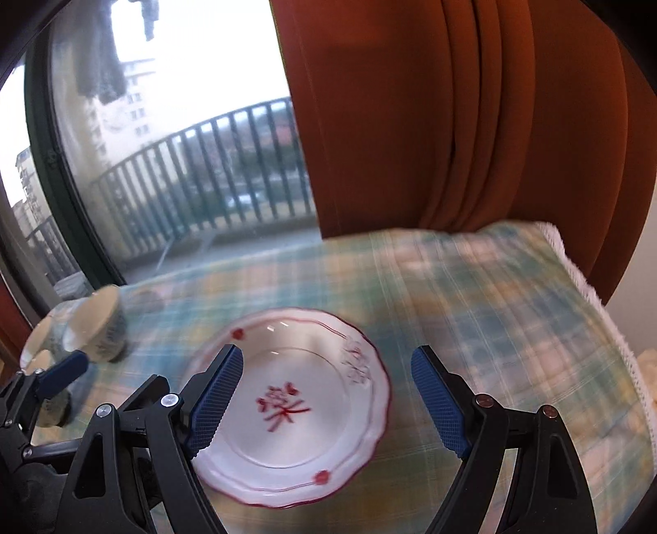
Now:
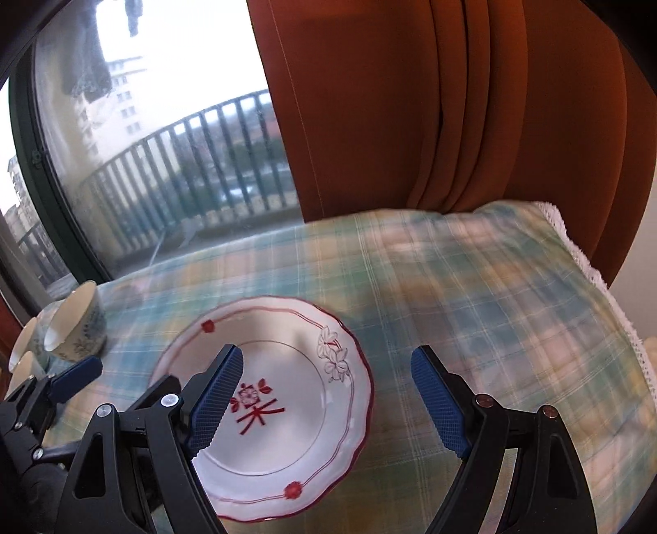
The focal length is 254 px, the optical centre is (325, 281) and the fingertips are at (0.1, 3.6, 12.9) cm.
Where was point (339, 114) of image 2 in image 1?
[359, 137]
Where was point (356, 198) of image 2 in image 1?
[371, 217]
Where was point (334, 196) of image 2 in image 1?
[350, 214]
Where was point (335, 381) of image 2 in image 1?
[357, 384]
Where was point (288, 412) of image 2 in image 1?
[314, 411]
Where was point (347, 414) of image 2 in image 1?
[368, 413]
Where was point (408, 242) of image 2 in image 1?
[419, 260]
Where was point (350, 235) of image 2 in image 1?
[366, 253]
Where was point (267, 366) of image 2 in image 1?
[294, 370]
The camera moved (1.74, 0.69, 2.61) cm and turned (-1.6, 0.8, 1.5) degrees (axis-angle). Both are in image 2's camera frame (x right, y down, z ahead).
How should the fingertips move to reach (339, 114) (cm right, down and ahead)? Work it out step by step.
In image 1: (359, 137)
Lens distortion: too large to triangulate
Depth by eye ≈ 24.2 cm
Right of the camera ≈ 1.6 cm
Down from the camera ≈ -18.9 cm
Offset = (right, down, depth) − fingertips = (1.6, -18.9, 24.2) − (0.1, 3.6, 12.9) = (1.5, -22.5, 11.3) cm
Between the fingers? no
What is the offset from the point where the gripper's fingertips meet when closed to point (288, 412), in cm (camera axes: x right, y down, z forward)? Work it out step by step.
In image 1: (314, 411)
Lens distortion: too large to triangulate
Depth by eye ≈ 16.2 cm
Right of the camera ≈ -2.6 cm
Down from the camera ≈ 9.3 cm
Offset = (right, down, depth) − fingertips = (-2.6, 9.3, 16.2) − (0.1, 3.6, 12.9) = (-2.7, 5.7, 3.3) cm
Between the fingers? no
